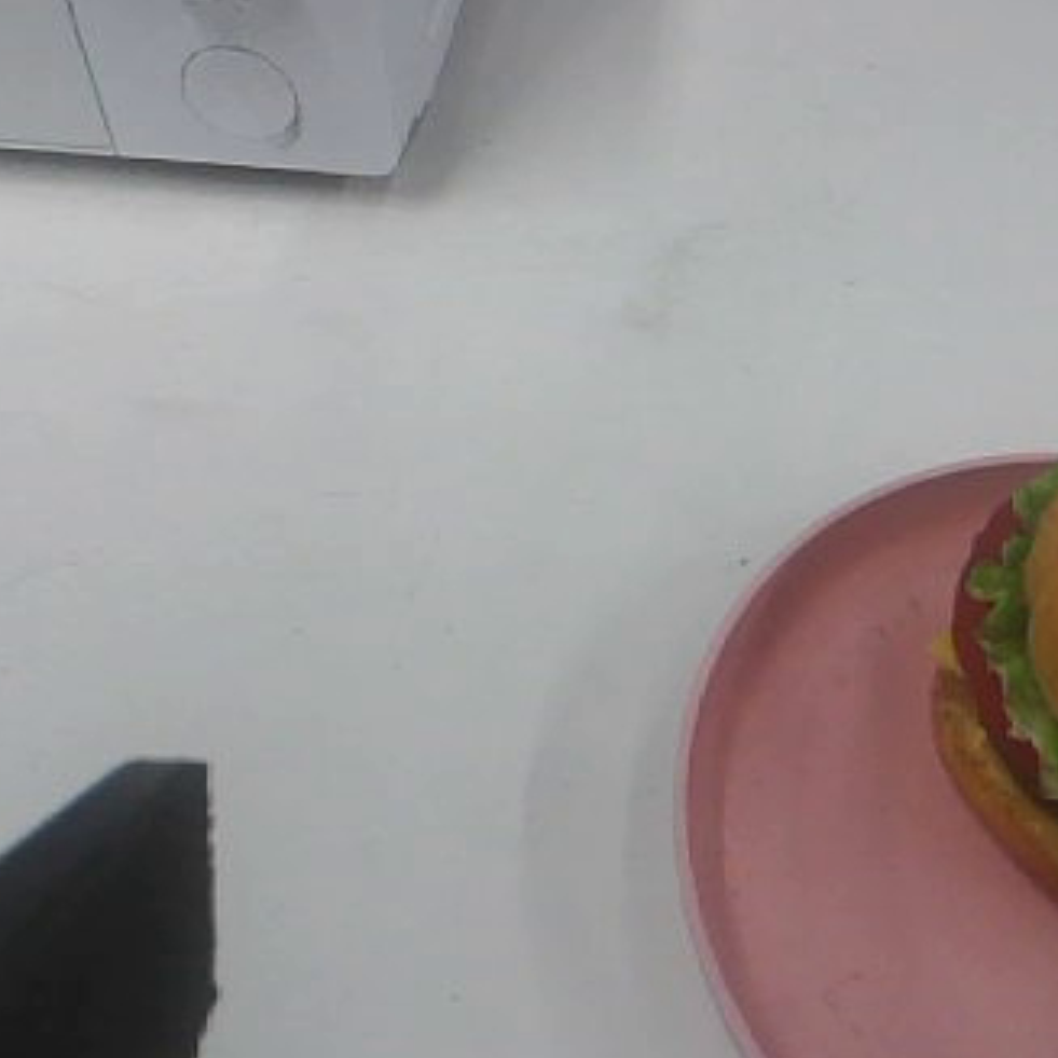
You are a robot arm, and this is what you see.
Q1. What does the round button at <237, 92> measure across in centimeters? Tell me briefly.
A1. Something like 3.5 cm.

Q2. closer to camera: the round button at <237, 92> or the pink plate? Answer in a sentence.
A2. It looks like the pink plate is nearer.

